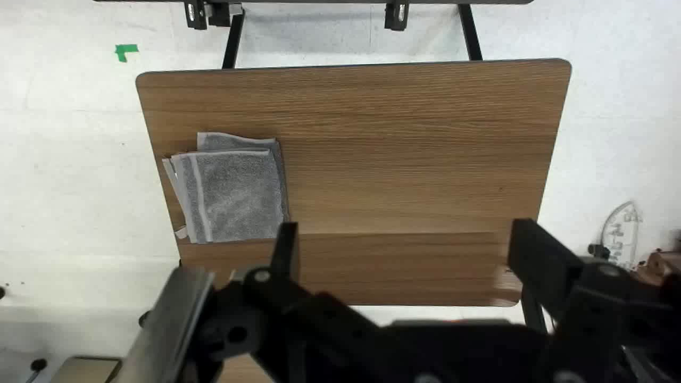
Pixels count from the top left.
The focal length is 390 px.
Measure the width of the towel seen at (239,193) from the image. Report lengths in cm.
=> 16.8 centimeters.
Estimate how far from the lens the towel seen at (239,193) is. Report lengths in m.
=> 0.603 meters.
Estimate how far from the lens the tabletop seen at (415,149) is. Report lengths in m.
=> 0.592 meters.
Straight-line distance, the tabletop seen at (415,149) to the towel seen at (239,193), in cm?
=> 27.8 centimeters.
